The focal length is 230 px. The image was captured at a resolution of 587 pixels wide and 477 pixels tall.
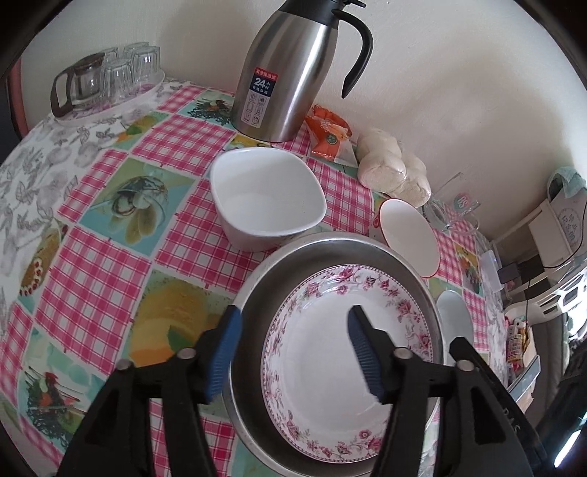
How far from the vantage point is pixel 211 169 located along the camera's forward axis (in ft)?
0.63

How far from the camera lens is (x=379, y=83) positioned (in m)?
0.34

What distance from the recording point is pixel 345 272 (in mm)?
197

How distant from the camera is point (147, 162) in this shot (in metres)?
0.24

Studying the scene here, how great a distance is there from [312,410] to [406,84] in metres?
0.55

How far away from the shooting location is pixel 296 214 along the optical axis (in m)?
0.25

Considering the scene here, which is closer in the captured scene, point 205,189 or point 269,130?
point 205,189

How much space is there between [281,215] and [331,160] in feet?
0.51

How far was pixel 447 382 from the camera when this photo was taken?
0.193 feet

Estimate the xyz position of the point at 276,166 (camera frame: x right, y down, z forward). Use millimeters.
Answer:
(-18, -98, 244)

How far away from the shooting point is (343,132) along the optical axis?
1.152 feet

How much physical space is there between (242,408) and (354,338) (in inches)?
3.50

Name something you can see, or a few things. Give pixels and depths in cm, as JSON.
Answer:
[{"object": "white square bowl", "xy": [265, 204], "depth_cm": 27.0}]

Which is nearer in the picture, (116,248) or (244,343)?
(244,343)

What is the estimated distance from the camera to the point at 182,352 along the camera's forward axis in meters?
0.07

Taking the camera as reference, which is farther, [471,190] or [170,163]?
[471,190]

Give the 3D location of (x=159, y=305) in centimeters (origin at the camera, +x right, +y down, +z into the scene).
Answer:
(-12.4, 5.0, 17.9)

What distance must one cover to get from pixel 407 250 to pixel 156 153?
0.39m
